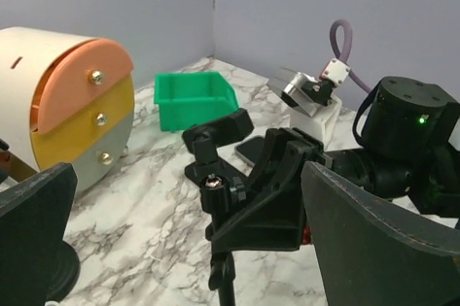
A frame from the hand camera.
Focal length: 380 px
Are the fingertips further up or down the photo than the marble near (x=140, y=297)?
In the photo, the fingertips appear further up.
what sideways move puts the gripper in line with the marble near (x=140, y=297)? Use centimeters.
I'd say 7.7 cm left.
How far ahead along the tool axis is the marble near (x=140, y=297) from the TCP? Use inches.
Approx. 2.4 in.
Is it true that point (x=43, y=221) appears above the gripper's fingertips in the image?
No.
